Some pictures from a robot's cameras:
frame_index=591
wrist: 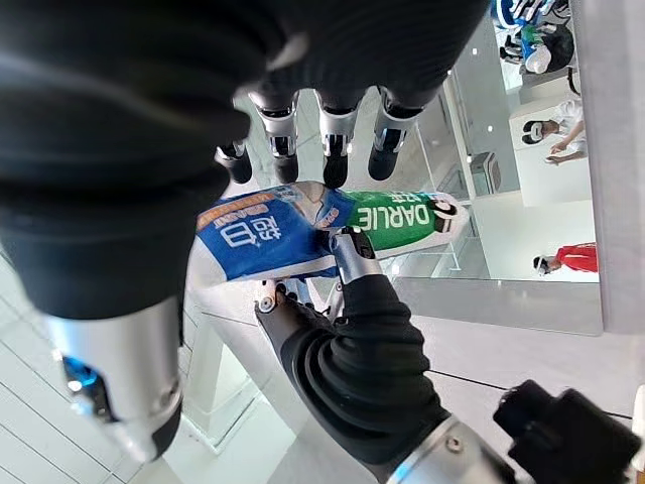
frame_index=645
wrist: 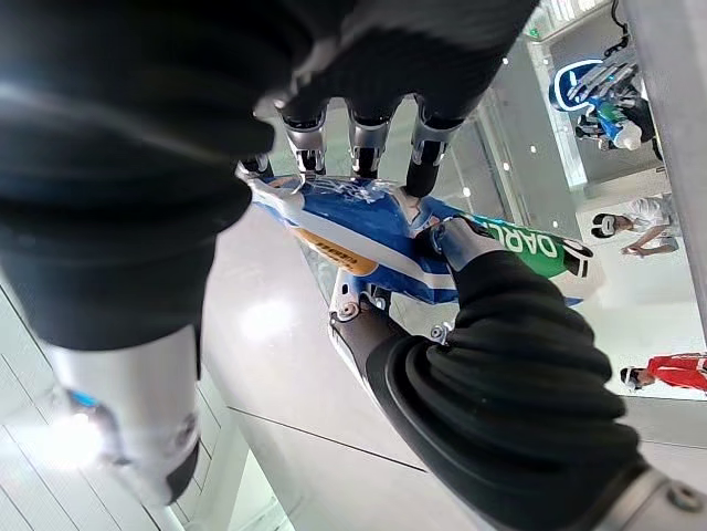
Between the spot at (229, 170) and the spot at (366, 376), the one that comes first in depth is the spot at (229, 170).
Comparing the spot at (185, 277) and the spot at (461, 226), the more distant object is the spot at (461, 226).
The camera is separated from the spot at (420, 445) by 12.0 centimetres.
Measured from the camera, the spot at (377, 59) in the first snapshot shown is 8.4 centimetres away.
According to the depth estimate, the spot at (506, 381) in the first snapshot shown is 66.6 centimetres from the camera.
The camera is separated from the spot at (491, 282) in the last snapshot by 12.6 centimetres.
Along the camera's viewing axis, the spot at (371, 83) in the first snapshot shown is 9.5 centimetres out.
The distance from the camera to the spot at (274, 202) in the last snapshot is 14.4 centimetres.
